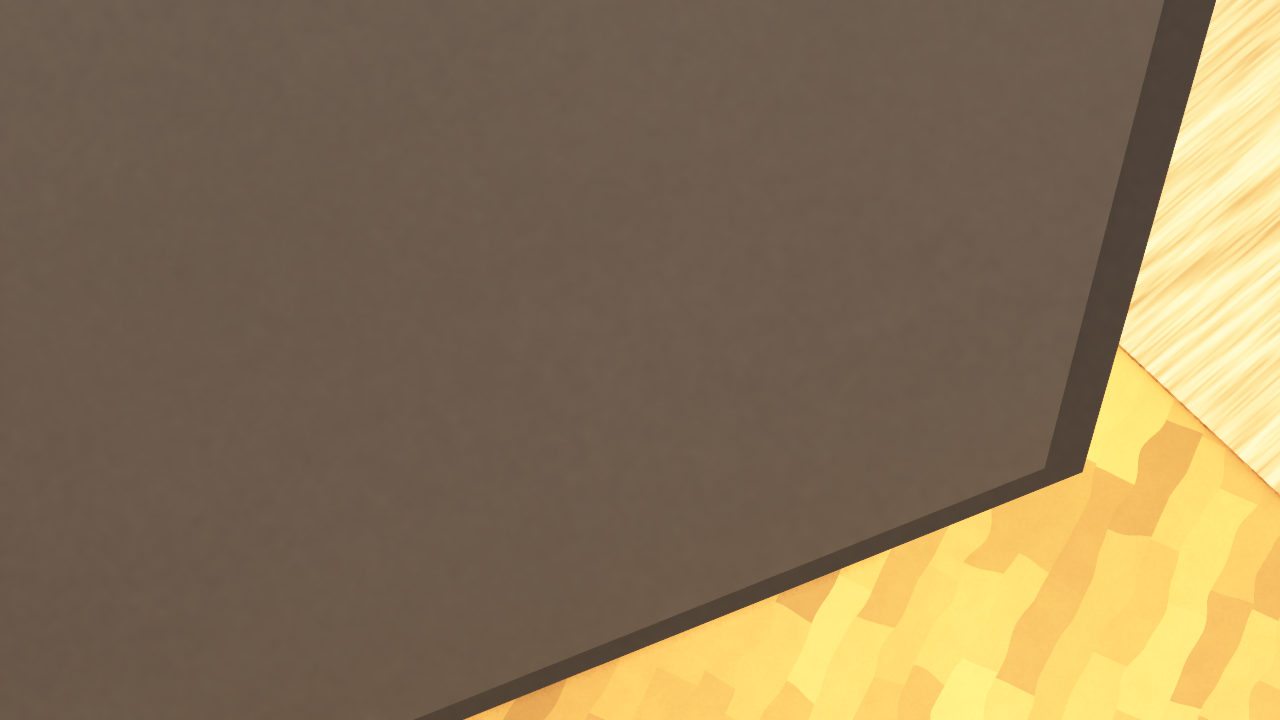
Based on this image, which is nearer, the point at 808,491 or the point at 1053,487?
the point at 808,491

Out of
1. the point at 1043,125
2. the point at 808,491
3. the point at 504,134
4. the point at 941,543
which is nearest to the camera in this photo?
the point at 504,134

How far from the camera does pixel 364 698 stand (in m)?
0.528

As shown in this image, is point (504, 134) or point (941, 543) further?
point (941, 543)

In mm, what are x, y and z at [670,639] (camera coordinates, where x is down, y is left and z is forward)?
(59, -6, 675)

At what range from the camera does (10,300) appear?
0.372 metres

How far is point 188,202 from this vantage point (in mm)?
369

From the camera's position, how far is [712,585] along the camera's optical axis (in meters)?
0.548

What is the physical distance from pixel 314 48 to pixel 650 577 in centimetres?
19.8

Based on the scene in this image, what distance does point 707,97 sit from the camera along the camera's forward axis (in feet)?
1.303

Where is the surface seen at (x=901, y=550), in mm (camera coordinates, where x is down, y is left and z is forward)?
(40, -55, 683)

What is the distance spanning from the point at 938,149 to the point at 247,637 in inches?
5.18

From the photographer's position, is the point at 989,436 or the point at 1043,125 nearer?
the point at 1043,125

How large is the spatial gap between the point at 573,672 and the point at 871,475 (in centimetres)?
6.6

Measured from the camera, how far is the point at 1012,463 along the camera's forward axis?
0.555 meters

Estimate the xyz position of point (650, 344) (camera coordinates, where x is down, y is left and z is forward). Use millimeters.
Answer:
(-2, -1, 453)

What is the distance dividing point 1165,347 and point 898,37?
1.022 feet

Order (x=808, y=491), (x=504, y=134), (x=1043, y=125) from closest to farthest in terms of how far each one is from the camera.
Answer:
(x=504, y=134) < (x=1043, y=125) < (x=808, y=491)

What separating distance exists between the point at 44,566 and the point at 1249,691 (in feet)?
1.031

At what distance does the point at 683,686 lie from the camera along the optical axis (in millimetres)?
671

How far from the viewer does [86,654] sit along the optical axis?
467 millimetres

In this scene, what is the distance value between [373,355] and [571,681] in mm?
260

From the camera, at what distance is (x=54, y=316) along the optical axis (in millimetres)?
379
